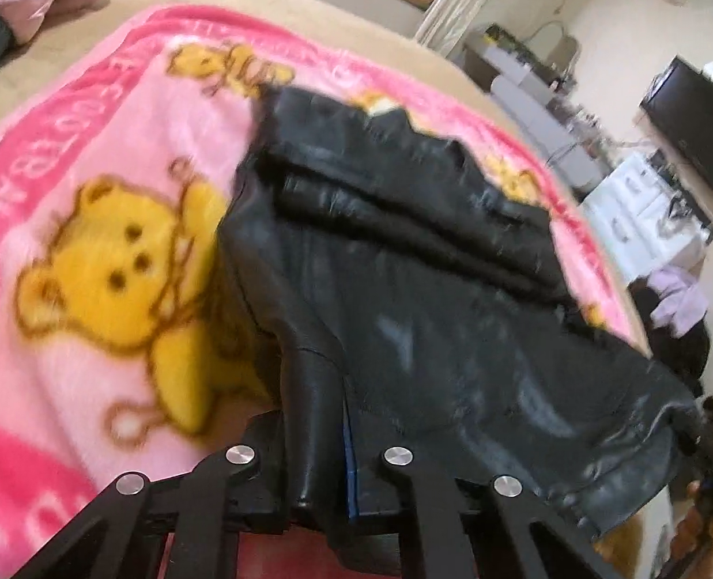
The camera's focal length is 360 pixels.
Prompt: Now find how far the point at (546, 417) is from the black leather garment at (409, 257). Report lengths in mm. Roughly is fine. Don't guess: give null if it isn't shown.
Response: 195

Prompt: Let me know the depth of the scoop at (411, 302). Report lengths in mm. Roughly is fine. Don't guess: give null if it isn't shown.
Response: null

